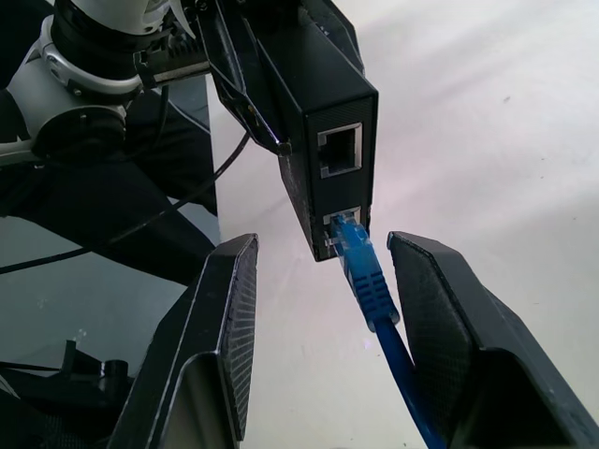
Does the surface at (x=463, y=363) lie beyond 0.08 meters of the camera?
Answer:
No.
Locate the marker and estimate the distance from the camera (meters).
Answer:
I can't spot any marker.
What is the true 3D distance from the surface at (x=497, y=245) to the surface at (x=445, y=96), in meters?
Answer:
0.125 meters.
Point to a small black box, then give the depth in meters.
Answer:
(x=322, y=132), 0.087 meters
